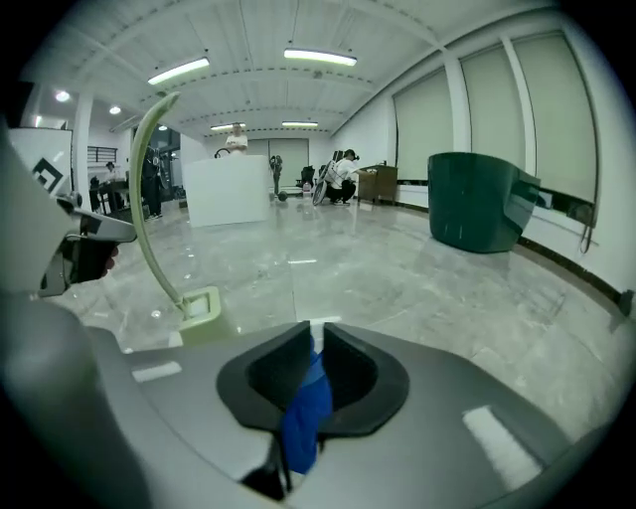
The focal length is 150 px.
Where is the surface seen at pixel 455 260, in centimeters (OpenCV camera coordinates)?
(63.3, 5.9, 55.5)

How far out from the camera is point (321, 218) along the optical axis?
135.1cm

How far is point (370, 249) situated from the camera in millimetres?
682

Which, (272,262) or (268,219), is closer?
(272,262)

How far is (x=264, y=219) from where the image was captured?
1283 millimetres

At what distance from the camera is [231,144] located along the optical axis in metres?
2.48

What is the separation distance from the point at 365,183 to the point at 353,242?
266.7 cm

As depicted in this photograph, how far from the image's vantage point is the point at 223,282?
16.79 inches

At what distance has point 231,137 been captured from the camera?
2512mm

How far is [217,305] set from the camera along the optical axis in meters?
0.20

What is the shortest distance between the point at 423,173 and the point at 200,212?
10.646ft

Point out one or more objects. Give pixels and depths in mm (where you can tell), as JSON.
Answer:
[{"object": "cloth", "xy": [307, 409]}, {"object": "dark green bin", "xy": [482, 214]}, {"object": "curved handle", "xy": [135, 199]}, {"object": "holder", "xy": [202, 307], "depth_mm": 195}]

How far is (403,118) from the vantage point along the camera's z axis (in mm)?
2223

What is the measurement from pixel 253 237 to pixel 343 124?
5.91 metres

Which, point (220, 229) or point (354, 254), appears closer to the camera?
point (354, 254)

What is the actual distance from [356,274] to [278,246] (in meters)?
0.41

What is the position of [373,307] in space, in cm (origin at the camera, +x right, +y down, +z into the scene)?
(13.2, 14.6, 34.3)

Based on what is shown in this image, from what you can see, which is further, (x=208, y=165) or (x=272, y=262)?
(x=208, y=165)
